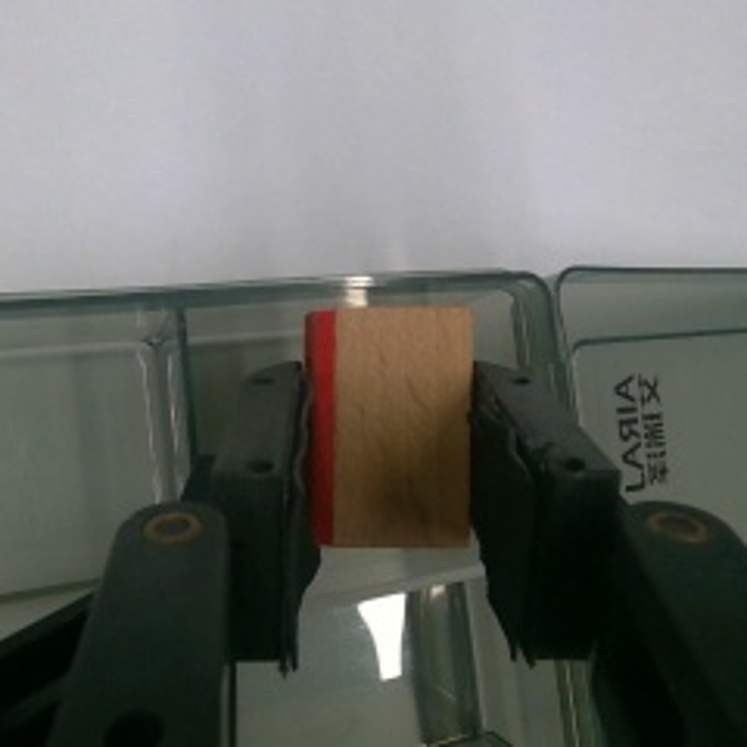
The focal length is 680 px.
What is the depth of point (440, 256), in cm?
16.1
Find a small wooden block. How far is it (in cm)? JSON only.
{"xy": [387, 353], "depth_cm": 8.4}
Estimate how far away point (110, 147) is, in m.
0.139
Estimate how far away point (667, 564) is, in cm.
6.1
